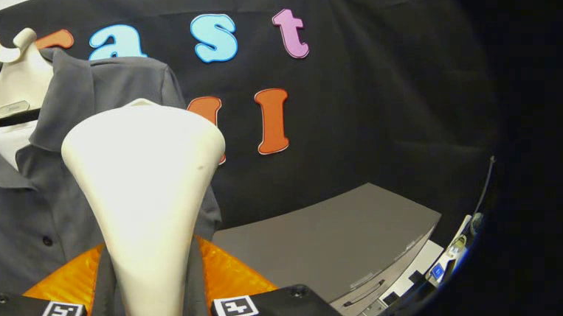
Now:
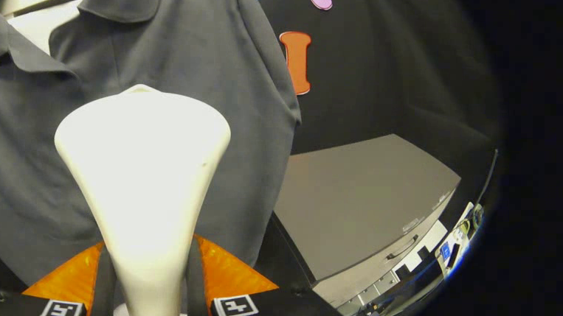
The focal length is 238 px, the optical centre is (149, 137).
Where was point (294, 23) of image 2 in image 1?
[269, 80]
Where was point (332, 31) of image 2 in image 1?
[309, 80]
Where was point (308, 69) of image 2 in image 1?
[285, 125]
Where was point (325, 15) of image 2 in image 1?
[301, 64]
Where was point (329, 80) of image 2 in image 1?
[305, 134]
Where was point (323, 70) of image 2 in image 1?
[297, 120]
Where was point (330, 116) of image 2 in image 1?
[307, 161]
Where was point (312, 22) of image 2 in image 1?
[288, 75]
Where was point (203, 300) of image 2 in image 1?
on the gripper
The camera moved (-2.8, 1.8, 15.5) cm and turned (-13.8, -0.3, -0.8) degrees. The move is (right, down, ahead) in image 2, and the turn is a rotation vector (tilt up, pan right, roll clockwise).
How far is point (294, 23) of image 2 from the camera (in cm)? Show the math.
Same point in image 1: (269, 80)
Lens distortion: too large to triangulate
Depth ≈ 69.9 cm
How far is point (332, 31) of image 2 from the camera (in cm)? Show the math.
Same point in image 1: (309, 80)
Lens distortion: too large to triangulate
Depth ≈ 68.7 cm
